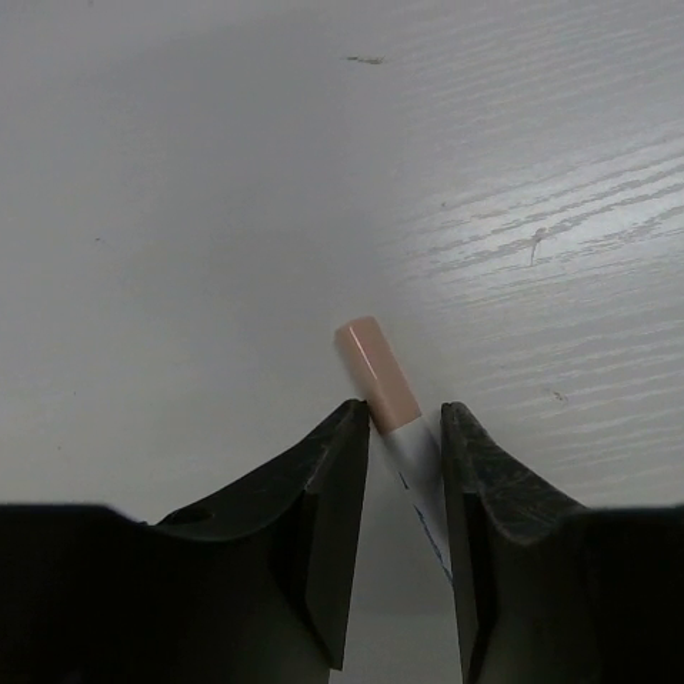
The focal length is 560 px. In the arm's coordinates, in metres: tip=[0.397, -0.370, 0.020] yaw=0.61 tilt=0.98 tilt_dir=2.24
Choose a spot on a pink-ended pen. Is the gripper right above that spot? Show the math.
Pink-ended pen: at (413, 450)
Spot straight below the gripper: (400, 411)
Offset right in the picture ≈ 0.004 m
Offset up in the picture ≈ -0.010 m
Picture right, in the arm's axes = (cos(yaw), sin(yaw)) = (cos(0.61), sin(0.61)) = (0.820, 0.573)
Picture up, in the arm's axes = (-sin(yaw), cos(yaw)) = (-0.573, 0.820)
Move = offset right × picture right + offset up × picture up = 0.004 × (0.820, 0.573) + (-0.010) × (-0.573, 0.820) = (0.009, -0.006) m
New position = tip + move = (0.397, -0.370) + (0.009, -0.006) = (0.406, -0.376) m
Length of the move = √(0.009² + (-0.006)²) = 0.011 m
Lined up (within 0.02 m)? 0.011 < 0.02, so yes
